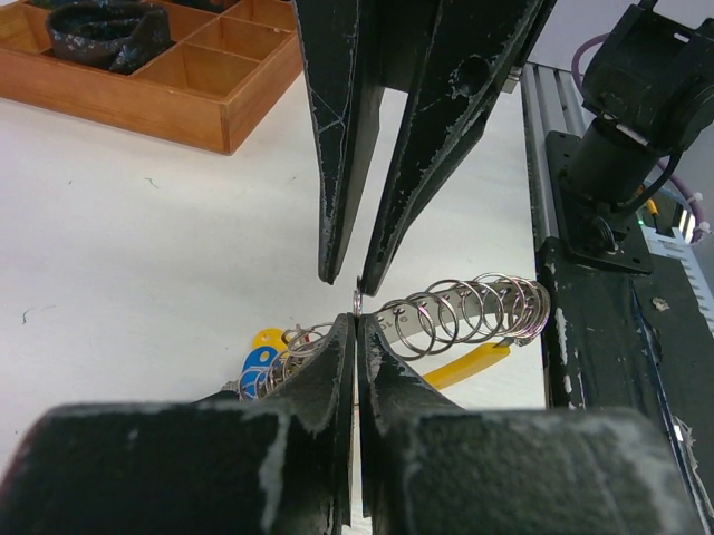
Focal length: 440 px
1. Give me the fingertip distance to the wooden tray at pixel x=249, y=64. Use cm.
34.5 cm
